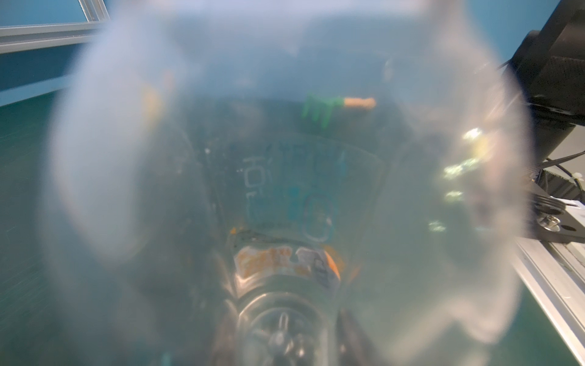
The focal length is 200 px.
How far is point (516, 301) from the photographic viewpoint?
0.148 meters

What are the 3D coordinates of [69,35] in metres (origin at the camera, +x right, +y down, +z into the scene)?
(-0.433, -0.284, 0.400)

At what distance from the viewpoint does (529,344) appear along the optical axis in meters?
0.128

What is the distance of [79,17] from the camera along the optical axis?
437 mm

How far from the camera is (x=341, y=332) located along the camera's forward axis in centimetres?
8.2

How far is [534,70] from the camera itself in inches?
6.90

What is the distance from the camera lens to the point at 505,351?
127 mm

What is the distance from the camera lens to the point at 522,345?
0.128 metres

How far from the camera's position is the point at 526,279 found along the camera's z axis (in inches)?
6.25

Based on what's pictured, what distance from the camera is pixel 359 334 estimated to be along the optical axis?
0.082m

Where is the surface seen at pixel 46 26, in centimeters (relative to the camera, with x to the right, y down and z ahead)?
(-44.5, -28.0, 37.4)
